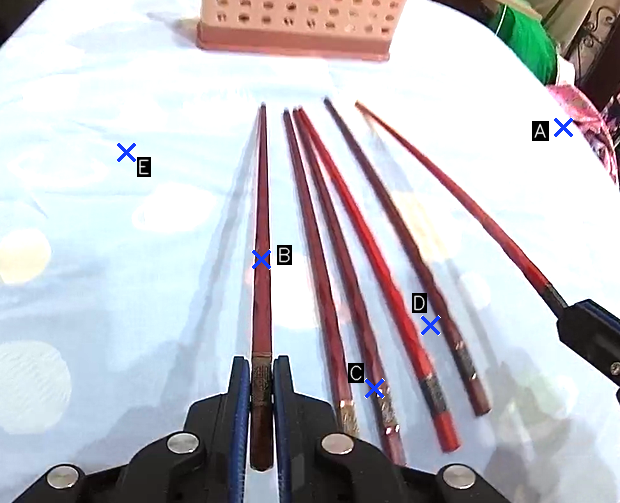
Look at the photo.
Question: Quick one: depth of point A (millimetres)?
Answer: 393 mm

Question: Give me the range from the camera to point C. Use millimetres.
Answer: 172 mm

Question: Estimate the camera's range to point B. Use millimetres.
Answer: 192 mm

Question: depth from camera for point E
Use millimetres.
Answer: 219 mm

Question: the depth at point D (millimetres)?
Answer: 201 mm

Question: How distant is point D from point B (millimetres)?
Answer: 96 mm

